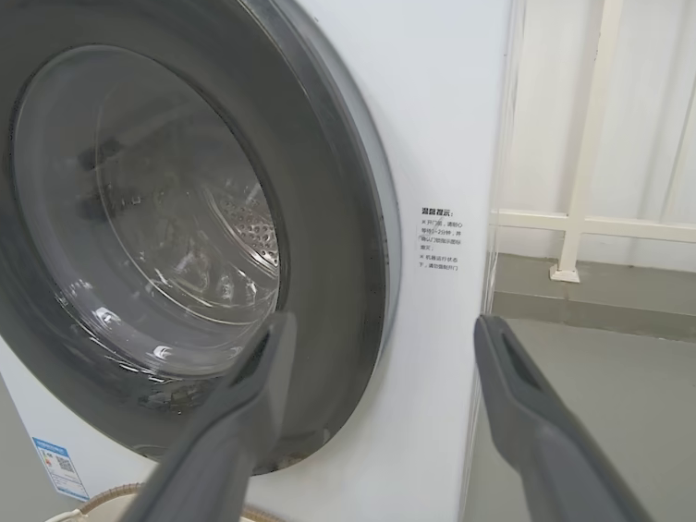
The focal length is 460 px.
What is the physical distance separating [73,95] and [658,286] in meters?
1.18

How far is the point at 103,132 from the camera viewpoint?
1.382ft

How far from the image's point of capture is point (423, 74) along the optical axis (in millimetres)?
273

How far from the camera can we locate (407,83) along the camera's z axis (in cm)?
27.9

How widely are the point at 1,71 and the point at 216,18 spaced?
24.0 centimetres

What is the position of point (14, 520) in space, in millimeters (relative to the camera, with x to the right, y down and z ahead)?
(-471, 367, 645)

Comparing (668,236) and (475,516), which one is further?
(668,236)

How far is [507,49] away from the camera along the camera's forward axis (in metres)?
0.25

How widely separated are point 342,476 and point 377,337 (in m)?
0.21

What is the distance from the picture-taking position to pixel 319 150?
0.26 m

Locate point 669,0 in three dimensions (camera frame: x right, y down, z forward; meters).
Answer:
(0.629, -0.511, 0.827)

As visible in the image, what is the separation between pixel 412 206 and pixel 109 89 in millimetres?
285

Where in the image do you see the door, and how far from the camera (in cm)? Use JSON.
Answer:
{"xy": [324, 198], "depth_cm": 27.8}

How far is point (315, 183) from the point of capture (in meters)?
0.28

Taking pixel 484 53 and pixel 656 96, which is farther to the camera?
pixel 656 96

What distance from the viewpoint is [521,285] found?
1.05 metres

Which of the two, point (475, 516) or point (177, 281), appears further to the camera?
point (475, 516)

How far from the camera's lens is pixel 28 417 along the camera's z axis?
0.60 metres
